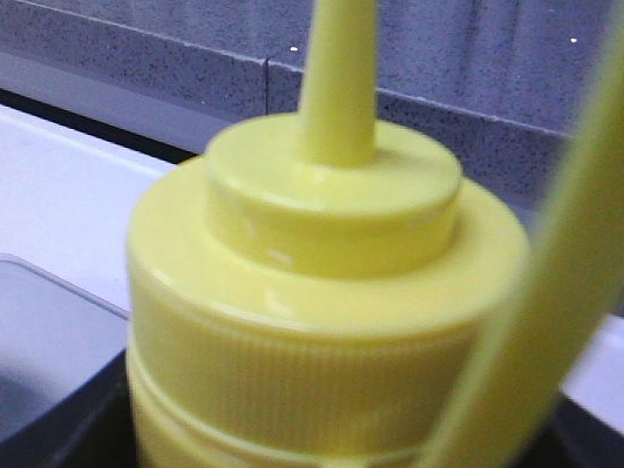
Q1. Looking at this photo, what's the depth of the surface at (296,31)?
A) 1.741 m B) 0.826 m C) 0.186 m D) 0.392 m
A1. D

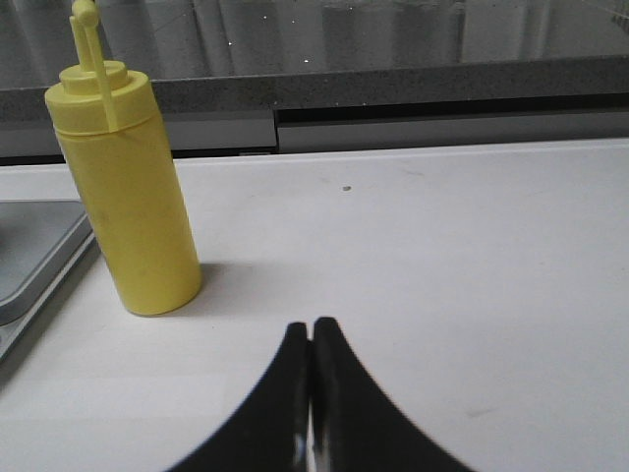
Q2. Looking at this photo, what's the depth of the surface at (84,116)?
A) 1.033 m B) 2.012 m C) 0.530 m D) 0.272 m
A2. D

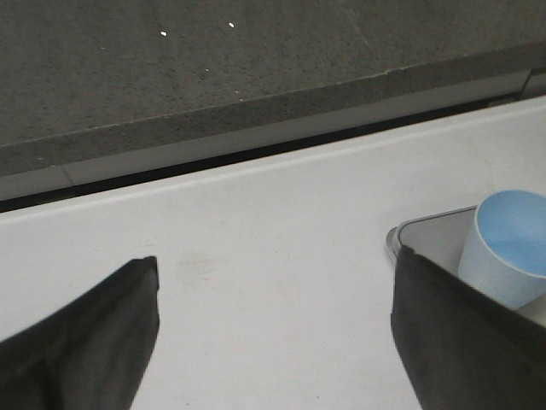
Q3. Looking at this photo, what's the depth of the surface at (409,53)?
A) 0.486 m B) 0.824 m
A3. A

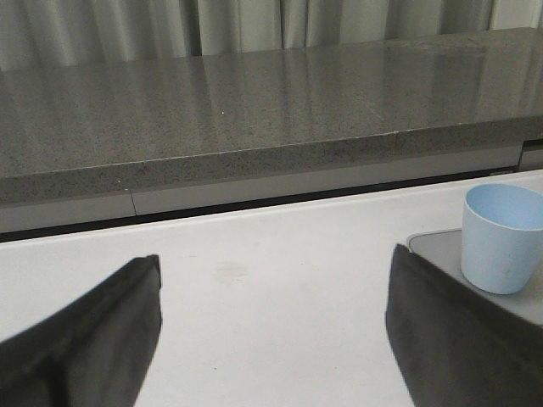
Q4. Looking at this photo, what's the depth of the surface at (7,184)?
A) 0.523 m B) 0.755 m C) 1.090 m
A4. A

